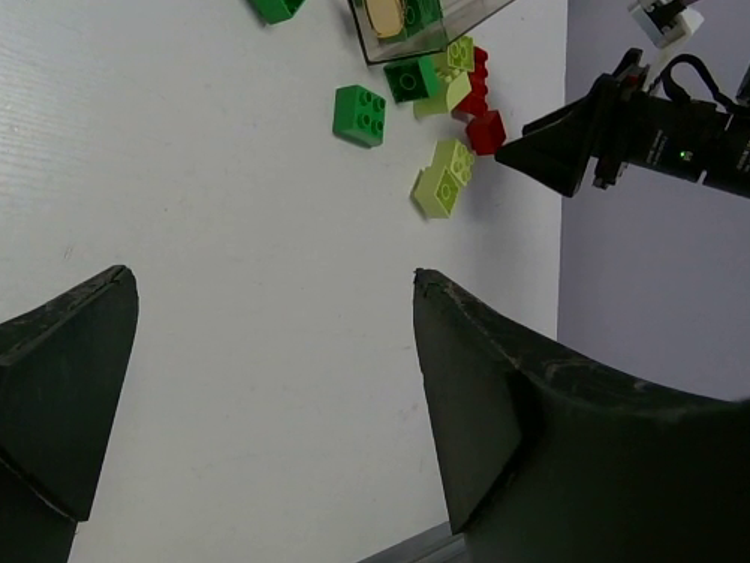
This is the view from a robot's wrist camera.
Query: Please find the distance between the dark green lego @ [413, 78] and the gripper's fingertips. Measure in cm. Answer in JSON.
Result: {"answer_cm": 34.0}
